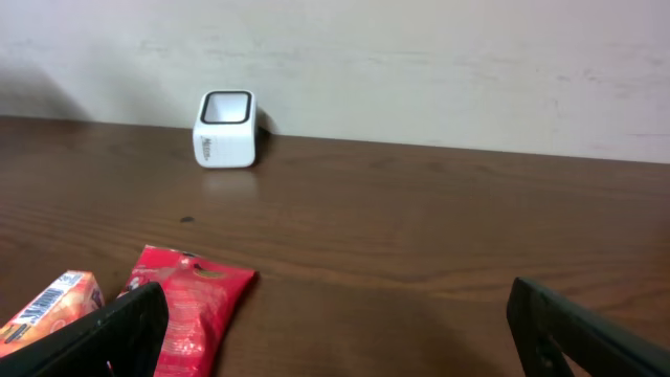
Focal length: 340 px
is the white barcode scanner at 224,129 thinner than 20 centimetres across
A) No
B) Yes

B)

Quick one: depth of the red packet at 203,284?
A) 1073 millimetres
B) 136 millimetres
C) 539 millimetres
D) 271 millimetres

D)

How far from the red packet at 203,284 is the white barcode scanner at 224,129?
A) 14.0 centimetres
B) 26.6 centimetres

B)

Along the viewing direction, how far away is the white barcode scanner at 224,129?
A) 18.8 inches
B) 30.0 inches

A)

